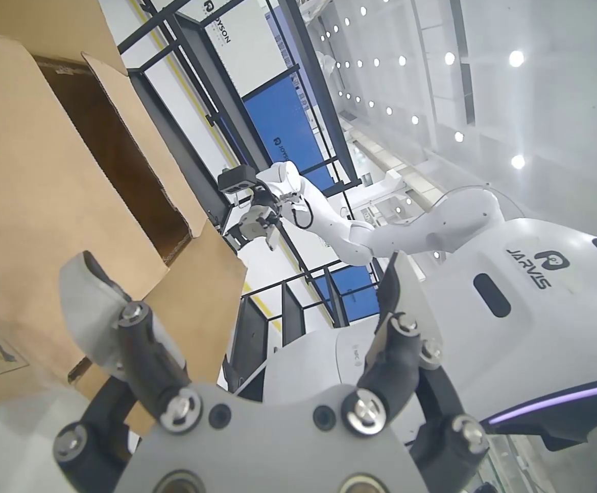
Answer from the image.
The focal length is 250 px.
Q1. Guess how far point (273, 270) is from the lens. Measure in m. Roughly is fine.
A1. That's 2.82 metres.

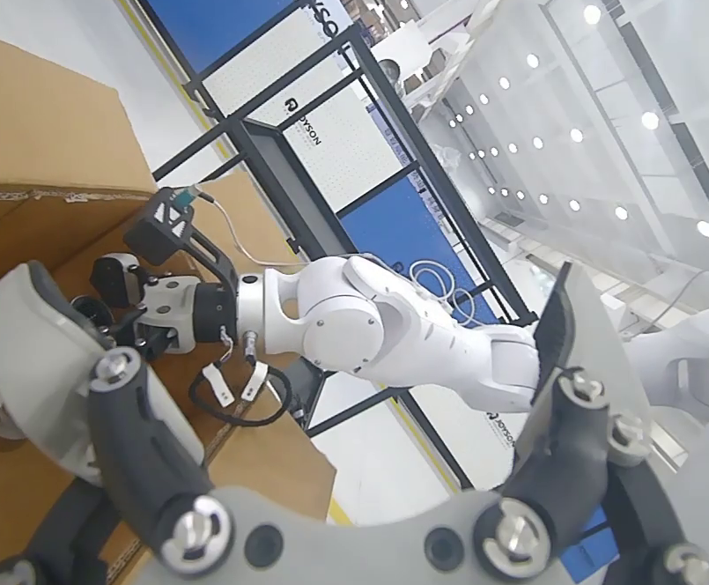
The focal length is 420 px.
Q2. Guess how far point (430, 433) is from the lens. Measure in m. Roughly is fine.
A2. That's 3.27 metres.

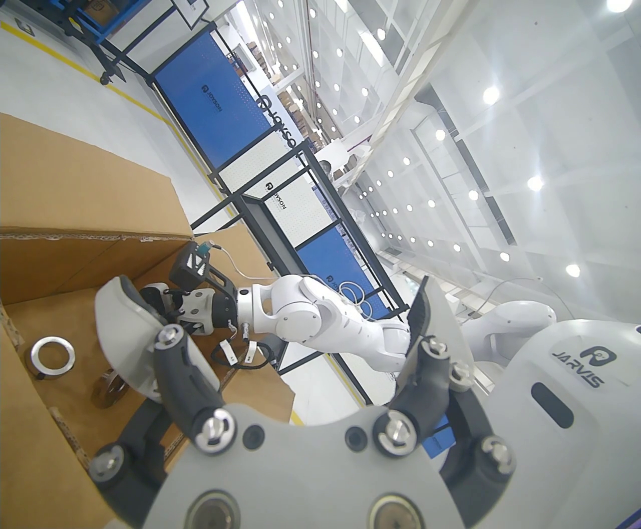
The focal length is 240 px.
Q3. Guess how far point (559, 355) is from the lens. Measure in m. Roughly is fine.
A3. That's 0.29 metres.

